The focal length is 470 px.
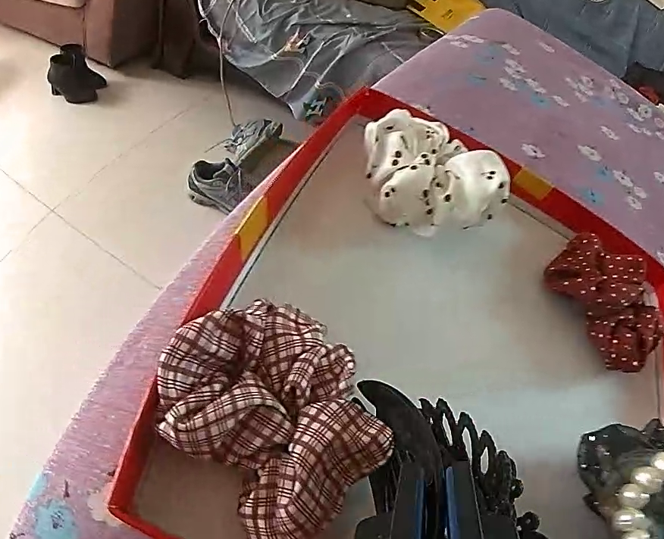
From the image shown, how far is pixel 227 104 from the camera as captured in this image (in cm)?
150.9

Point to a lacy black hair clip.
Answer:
[478, 449]

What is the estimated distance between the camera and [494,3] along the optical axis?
1338 mm

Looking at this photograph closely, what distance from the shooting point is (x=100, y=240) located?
43.75 inches

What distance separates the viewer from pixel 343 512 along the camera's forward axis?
15.5cm

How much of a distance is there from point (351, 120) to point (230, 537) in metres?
0.240

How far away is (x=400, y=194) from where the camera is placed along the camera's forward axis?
0.218 metres

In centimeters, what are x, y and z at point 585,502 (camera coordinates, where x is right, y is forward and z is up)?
(11.9, 17.9, -11.0)

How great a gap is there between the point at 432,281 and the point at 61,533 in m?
0.202

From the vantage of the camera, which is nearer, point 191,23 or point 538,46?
point 538,46

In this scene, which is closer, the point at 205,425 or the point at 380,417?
the point at 205,425

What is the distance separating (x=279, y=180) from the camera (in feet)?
0.699

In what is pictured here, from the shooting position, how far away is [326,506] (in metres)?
0.134

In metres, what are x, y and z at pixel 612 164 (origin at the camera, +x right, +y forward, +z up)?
(0.273, 0.403, 0.118)

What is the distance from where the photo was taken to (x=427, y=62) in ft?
1.310

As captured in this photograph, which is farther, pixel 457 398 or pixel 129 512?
pixel 457 398

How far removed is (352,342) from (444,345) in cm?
4.5

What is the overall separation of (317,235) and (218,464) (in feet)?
0.388
